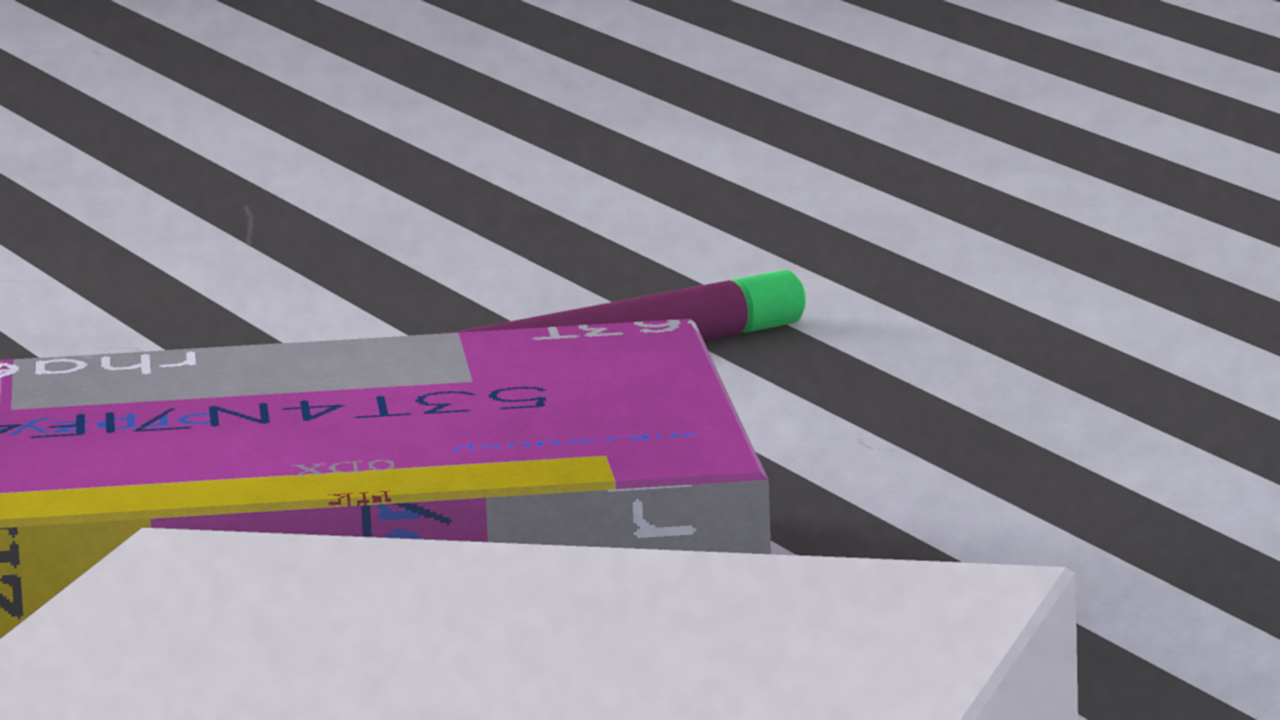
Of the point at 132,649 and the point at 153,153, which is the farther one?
the point at 153,153

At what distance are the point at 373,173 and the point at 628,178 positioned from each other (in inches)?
1.77

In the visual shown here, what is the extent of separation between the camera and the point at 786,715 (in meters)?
0.50

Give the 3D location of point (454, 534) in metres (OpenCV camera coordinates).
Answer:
(-0.022, 0.020, 0.637)

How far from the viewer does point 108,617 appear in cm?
54.0

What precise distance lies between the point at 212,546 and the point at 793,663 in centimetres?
7.5

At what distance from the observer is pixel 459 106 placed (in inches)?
38.79

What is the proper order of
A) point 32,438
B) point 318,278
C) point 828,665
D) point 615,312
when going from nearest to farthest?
point 828,665, point 32,438, point 615,312, point 318,278

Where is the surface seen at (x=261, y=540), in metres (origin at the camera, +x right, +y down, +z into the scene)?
(-0.039, 0.019, 0.564)

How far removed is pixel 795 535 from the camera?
71.0 cm

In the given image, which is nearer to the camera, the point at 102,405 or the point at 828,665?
the point at 828,665

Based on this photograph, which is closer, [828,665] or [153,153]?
[828,665]

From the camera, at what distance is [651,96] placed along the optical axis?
988mm

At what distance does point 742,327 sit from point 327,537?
25.3 cm

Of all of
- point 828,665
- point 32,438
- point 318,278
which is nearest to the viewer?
point 828,665

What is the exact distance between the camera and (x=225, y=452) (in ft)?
2.16

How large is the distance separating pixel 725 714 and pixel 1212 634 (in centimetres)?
17.0

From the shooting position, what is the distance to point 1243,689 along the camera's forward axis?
2.101 feet

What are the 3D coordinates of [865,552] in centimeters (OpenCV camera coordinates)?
(2.9, 2.5, 70.1)

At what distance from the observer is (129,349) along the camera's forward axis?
2.688ft

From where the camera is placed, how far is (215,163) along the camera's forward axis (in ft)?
3.10

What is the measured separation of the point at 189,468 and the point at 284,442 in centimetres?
1.5

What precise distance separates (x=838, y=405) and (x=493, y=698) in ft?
0.88
